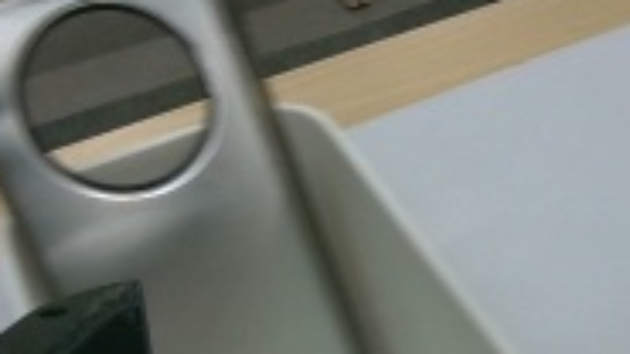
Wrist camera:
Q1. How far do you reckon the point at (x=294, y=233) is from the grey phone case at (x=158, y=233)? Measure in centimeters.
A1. 4.0 centimeters

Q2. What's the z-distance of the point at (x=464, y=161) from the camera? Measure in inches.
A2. 14.3 inches

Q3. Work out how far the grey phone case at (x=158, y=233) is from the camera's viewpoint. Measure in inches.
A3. 8.7 inches

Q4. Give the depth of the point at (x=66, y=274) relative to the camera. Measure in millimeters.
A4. 215 millimeters

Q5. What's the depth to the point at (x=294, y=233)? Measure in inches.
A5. 9.2 inches

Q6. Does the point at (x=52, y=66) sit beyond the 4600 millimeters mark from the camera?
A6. no

